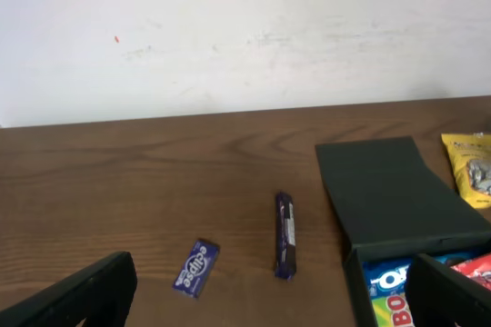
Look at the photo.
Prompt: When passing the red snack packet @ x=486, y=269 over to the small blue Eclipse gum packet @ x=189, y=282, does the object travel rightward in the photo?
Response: no

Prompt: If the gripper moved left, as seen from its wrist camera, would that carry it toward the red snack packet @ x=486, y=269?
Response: no

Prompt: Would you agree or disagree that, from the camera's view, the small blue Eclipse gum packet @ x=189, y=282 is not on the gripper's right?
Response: agree

